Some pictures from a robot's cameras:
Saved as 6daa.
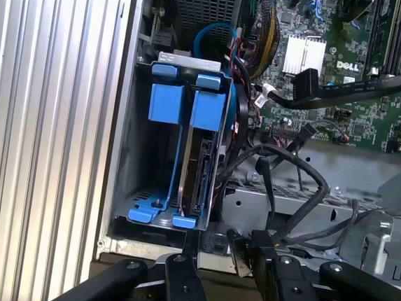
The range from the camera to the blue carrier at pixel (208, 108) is 194 mm.
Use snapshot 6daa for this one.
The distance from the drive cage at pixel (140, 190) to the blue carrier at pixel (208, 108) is 128 mm.
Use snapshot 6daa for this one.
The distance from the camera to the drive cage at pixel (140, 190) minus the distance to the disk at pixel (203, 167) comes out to 77 mm.
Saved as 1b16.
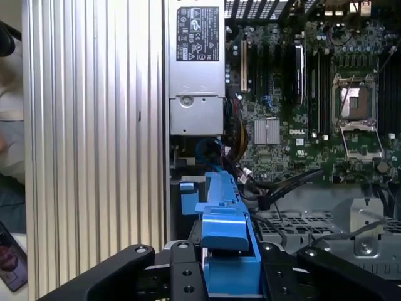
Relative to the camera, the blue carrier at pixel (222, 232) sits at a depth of 108 mm.
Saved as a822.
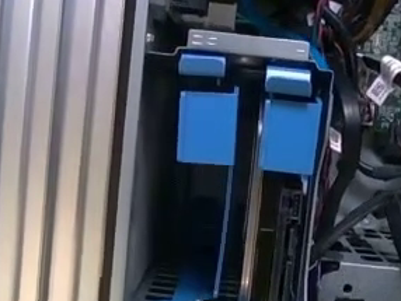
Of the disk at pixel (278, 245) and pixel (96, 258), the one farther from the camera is pixel (96, 258).
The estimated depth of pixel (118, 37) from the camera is 359 mm.
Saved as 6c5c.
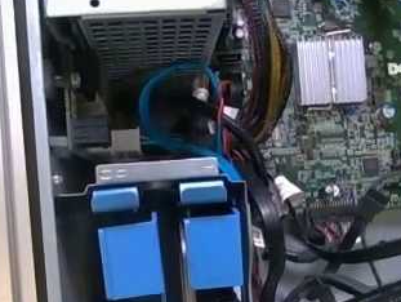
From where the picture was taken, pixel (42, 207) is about 167 mm away.
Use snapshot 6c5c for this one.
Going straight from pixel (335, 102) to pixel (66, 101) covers 189 mm.
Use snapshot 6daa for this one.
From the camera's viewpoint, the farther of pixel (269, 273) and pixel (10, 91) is pixel (10, 91).
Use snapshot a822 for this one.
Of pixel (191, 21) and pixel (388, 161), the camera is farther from pixel (388, 161).
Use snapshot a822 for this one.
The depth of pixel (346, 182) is 241 mm.
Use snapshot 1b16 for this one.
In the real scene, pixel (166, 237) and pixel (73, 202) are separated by 259 mm, point to point.
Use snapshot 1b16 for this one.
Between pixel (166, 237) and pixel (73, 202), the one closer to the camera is pixel (166, 237).
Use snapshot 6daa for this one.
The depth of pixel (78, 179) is 358 mm.
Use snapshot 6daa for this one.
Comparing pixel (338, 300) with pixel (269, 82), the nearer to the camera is pixel (338, 300).
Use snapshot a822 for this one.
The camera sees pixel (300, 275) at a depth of 213 mm.
